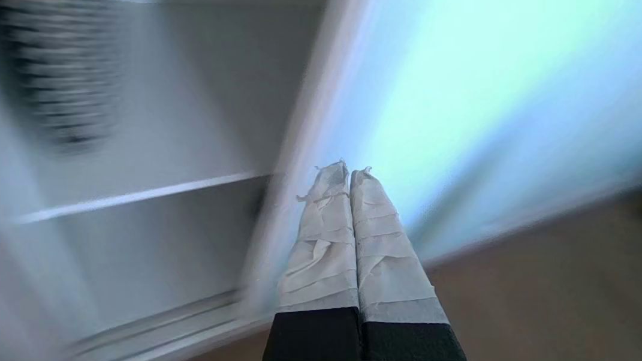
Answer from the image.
For my depth test, please say which of the point at (340,54) and the point at (247,321) is the farther object.
A. the point at (247,321)
B. the point at (340,54)
Answer: A
For my depth test, please say which of the point at (192,335) and the point at (473,297) is the farther object.
A. the point at (192,335)
B. the point at (473,297)
Answer: B
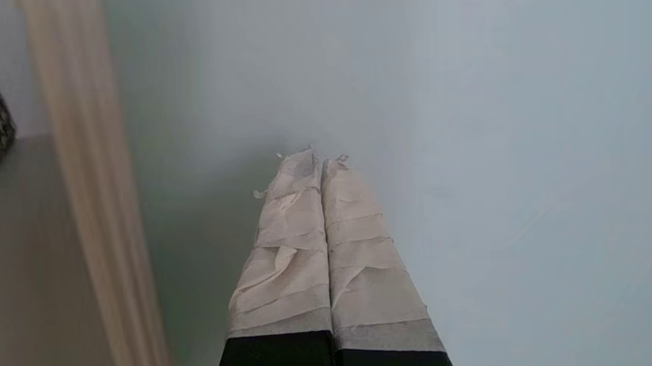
For my depth test, please say which of the point at (519,6) and the point at (498,316) is the farther object.
A. the point at (498,316)
B. the point at (519,6)
Answer: A
For my depth test, please say which of the point at (631,208) and the point at (252,80) is the farther object.
A. the point at (631,208)
B. the point at (252,80)
Answer: A
